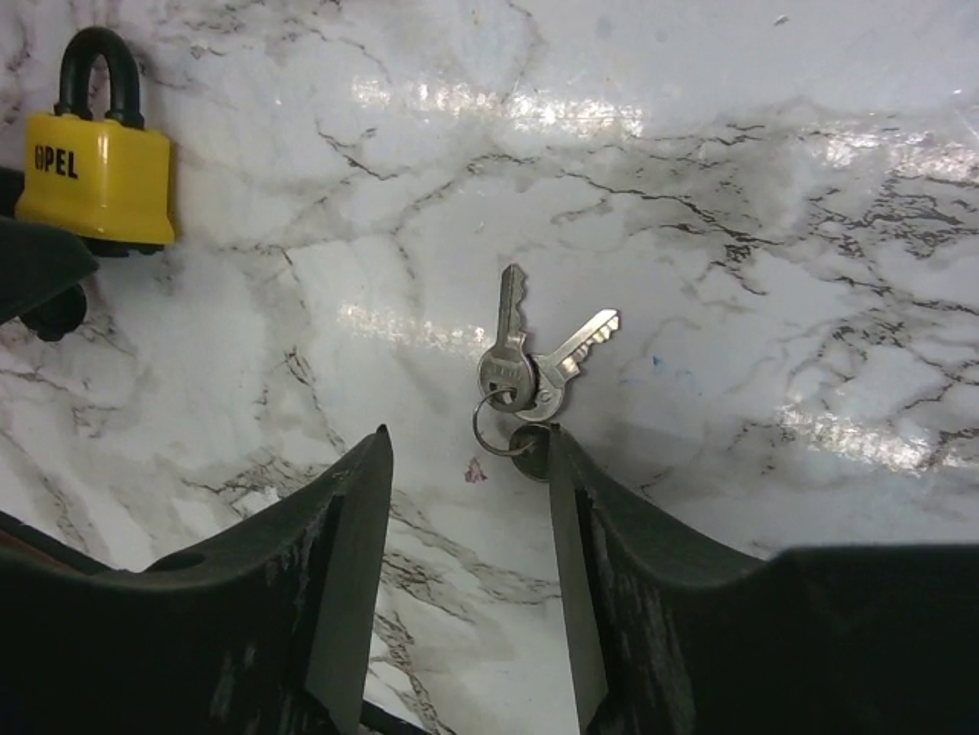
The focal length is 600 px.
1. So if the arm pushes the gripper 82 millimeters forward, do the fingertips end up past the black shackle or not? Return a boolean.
false
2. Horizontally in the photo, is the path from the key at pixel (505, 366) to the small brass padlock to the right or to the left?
left
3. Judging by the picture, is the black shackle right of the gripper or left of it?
left
